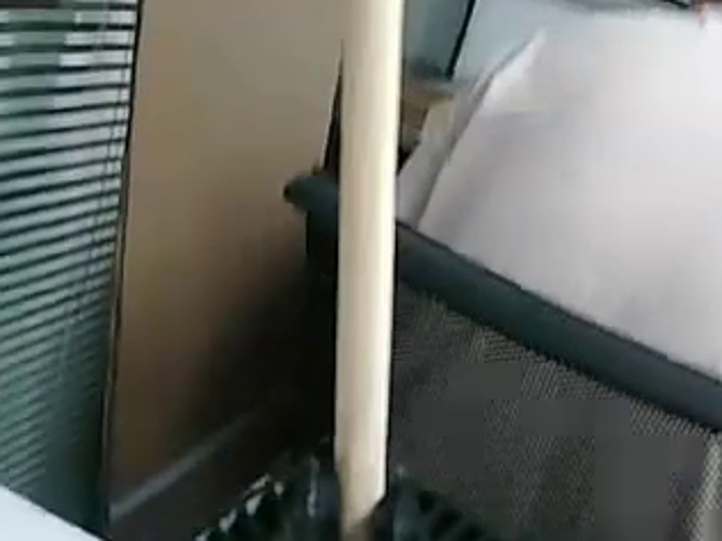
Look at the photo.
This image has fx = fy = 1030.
point (307, 3) vs point (332, 494) farther: point (307, 3)
point (439, 55) vs point (115, 352) farther: point (439, 55)
point (55, 466) depth from viewpoint (cm): 136
